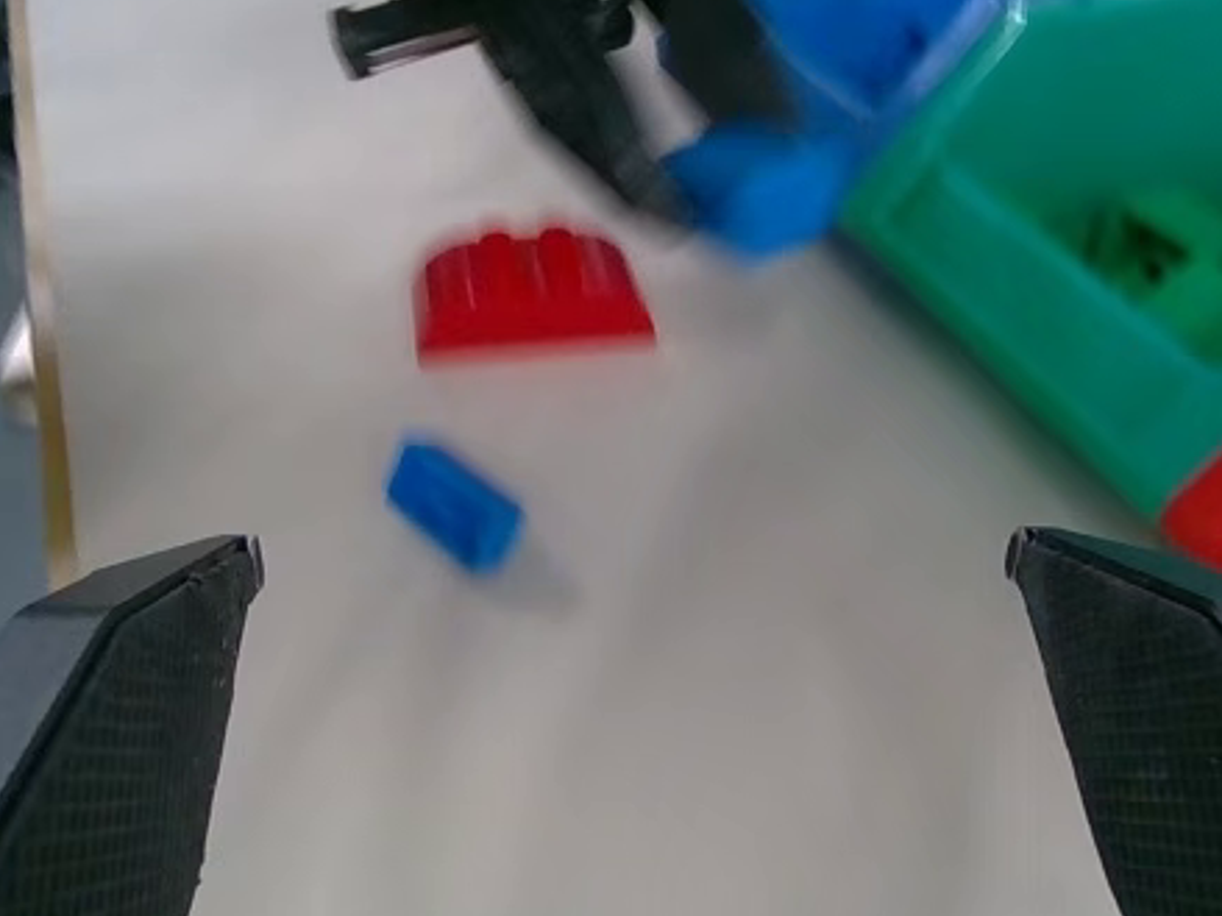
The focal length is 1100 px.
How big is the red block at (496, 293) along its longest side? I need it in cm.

5.7

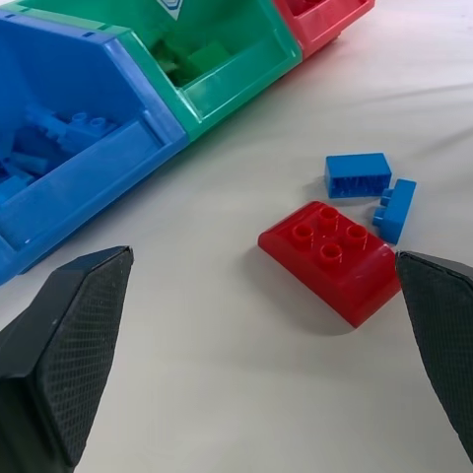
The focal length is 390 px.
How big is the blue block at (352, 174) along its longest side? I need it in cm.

3.4

